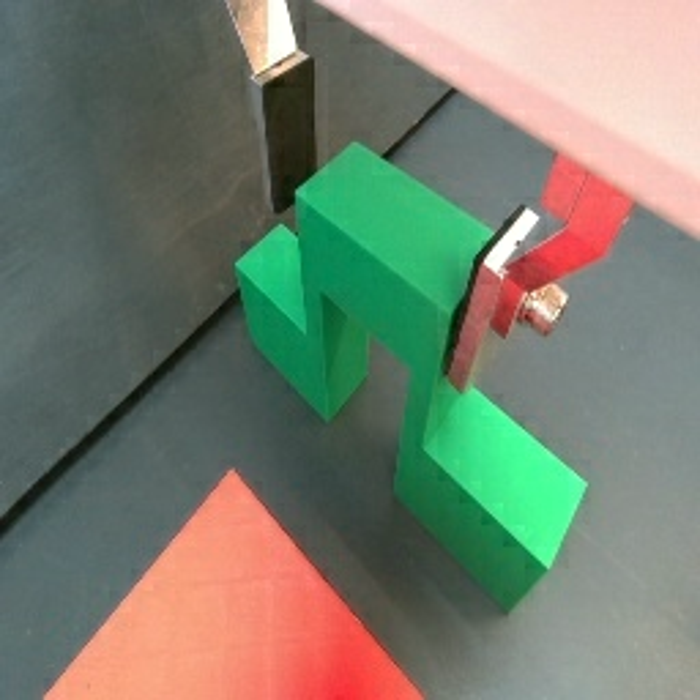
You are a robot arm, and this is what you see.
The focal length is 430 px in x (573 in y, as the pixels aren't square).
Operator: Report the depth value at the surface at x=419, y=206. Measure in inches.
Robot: about 5.3 inches
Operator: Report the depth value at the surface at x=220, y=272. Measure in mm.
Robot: about 239 millimeters
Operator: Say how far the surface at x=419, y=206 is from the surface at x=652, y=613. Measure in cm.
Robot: about 15.5 centimeters
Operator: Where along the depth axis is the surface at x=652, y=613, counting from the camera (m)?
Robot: about 0.171 meters
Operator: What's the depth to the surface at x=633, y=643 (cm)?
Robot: about 16.6 centimeters
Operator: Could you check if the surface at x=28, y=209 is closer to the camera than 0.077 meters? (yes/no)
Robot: no
